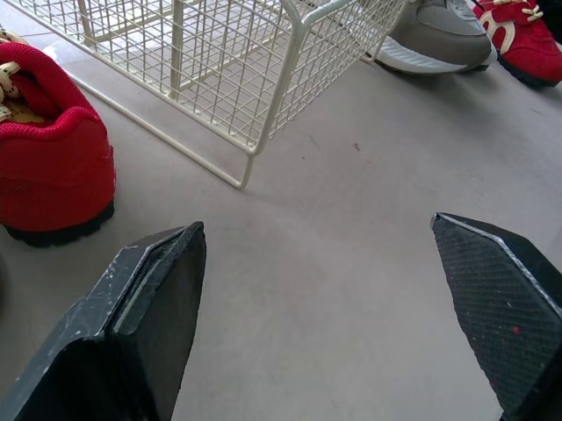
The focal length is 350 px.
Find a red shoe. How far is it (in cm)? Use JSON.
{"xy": [52, 166], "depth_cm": 12.8}
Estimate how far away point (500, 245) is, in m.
0.07
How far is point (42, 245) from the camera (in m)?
0.16
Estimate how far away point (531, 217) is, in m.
0.28
